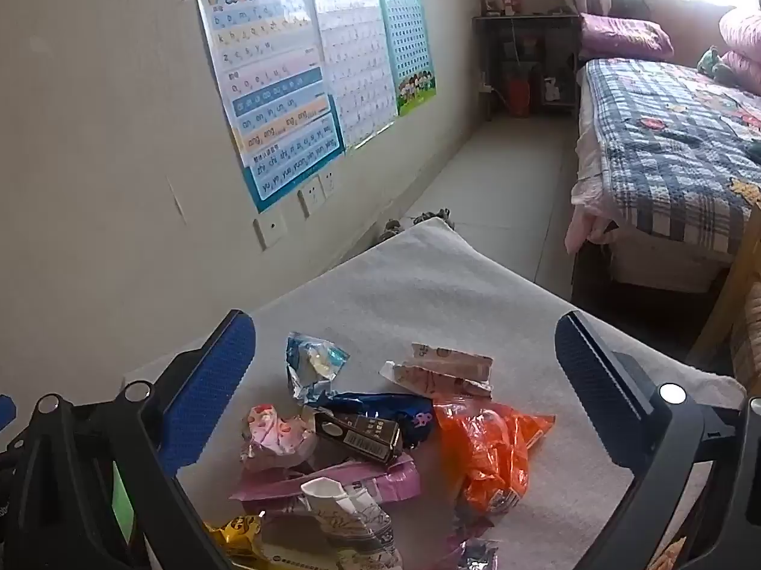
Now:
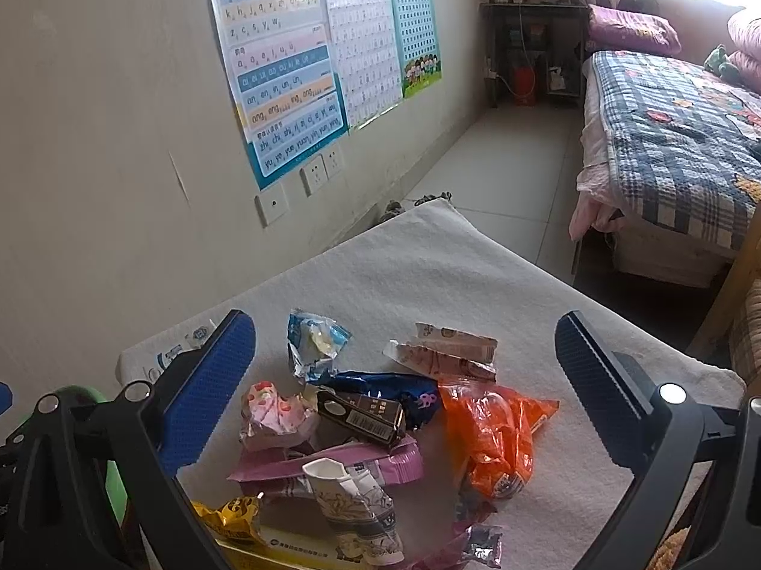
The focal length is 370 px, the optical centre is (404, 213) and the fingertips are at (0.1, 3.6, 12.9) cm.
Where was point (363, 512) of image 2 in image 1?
[360, 528]
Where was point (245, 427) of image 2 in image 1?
[246, 448]
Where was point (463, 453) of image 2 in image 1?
[458, 470]
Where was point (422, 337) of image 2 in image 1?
[418, 357]
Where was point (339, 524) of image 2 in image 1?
[337, 540]
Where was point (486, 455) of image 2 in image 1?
[481, 472]
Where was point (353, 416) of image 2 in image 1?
[350, 437]
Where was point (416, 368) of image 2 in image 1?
[412, 388]
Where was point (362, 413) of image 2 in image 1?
[359, 433]
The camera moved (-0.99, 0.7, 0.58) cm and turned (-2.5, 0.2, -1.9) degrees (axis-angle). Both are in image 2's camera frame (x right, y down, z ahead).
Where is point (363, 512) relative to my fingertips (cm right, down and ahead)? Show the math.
Match in image 1: (360, 528)
Lens distortion: too large to triangulate
Depth by eye ≈ 18.0 cm
Right of the camera ≈ -2.7 cm
Down from the camera ≈ 19.4 cm
From the fingertips = (right, down, depth) − fingertips = (-2.7, 19.4, 18.0) − (0.1, 3.6, 12.9) = (-2.8, 15.8, 5.1) cm
Is that point where the fingertips would close? no
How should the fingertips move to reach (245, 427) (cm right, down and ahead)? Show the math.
Match in image 1: (246, 448)
Lens distortion: too large to triangulate
Depth by eye ≈ 24.8 cm
Right of the camera ≈ -13.2 cm
Down from the camera ≈ 17.8 cm
From the fingertips = (right, down, depth) − fingertips = (-13.2, 17.8, 24.8) − (0.1, 3.6, 12.9) = (-13.3, 14.2, 11.9) cm
Is that point where the fingertips would close? no
